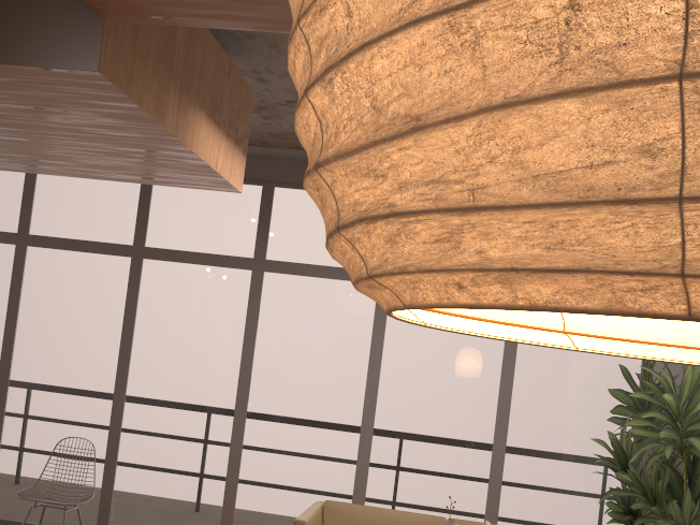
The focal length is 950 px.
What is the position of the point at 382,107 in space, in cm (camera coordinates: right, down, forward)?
(1, -5, 29)

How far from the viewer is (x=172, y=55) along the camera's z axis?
3.96 meters

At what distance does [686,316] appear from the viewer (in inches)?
9.9

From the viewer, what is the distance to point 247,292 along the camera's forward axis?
24.9 feet

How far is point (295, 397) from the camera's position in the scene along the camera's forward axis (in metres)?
7.43

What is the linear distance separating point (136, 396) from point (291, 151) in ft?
7.69

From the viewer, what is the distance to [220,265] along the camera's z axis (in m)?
7.63

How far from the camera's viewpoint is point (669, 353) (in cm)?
53

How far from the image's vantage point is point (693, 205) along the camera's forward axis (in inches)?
9.1

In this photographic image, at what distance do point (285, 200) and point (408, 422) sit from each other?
6.63 feet

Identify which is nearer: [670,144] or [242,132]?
[670,144]

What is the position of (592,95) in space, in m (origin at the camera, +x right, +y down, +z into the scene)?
(0.06, -0.04, 0.24)

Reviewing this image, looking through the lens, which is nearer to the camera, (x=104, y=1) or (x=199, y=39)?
(x=104, y=1)

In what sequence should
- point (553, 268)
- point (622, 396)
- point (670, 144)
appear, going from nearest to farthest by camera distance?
point (670, 144), point (553, 268), point (622, 396)

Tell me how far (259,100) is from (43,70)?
10.2 feet

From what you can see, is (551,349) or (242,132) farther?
(551,349)

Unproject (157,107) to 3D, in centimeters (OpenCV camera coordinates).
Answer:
(-78, -62, 384)

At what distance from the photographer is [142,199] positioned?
777cm

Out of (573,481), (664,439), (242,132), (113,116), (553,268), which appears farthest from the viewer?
(573,481)

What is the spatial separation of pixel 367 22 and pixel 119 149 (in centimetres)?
438

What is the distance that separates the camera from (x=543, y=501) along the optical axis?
7.13 meters

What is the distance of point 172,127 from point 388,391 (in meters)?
3.82

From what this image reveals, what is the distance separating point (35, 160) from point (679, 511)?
411cm
